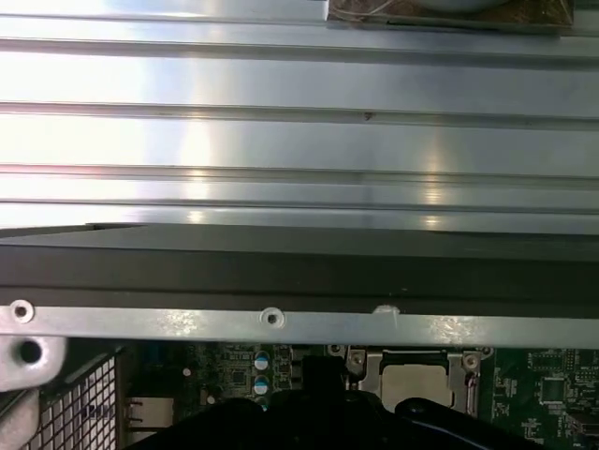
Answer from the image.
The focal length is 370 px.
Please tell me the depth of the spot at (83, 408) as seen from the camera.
It's about 16.0 centimetres away.
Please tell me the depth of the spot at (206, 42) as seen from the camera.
It's about 23.4 centimetres away.
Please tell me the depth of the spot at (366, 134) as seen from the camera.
It's about 25.1 centimetres away.
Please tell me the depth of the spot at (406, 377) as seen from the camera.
It's about 22.4 centimetres away.
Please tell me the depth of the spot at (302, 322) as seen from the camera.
It's about 7.5 centimetres away.
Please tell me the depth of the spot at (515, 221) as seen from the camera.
It's about 25.9 centimetres away.
